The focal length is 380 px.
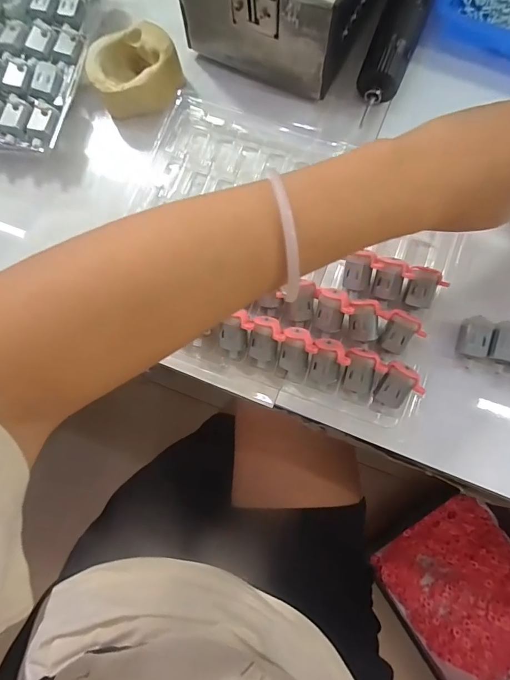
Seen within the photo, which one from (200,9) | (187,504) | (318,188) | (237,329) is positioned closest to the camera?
(318,188)

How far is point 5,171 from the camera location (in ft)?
1.065

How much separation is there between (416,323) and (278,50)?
9.08 inches

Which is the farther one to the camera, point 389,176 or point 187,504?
point 187,504

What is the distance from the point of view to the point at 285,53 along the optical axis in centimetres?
29.1

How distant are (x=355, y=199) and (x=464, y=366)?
157 mm

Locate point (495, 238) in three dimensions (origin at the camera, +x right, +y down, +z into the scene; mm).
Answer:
(183, -77, 291)

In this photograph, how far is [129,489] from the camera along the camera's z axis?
0.517m

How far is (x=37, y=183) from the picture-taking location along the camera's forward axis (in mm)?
318

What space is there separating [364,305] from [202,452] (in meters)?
0.376

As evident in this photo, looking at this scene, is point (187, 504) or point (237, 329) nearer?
point (237, 329)

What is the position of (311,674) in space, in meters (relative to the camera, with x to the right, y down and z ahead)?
(0.047, 0.278, 0.318)

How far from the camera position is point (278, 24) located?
273 mm

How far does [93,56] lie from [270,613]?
483 millimetres

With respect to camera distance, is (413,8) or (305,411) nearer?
(305,411)

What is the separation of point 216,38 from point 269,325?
24.1 cm

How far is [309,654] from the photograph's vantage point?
1.075 ft

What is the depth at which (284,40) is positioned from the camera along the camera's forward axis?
28.3cm

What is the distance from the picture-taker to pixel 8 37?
0.314m

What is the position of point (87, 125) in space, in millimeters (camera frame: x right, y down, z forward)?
(-141, -181, 322)

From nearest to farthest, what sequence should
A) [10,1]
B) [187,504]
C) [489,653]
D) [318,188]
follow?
[318,188] → [10,1] → [187,504] → [489,653]

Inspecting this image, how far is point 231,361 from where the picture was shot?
0.900 ft

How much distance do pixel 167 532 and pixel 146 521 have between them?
0.031 meters
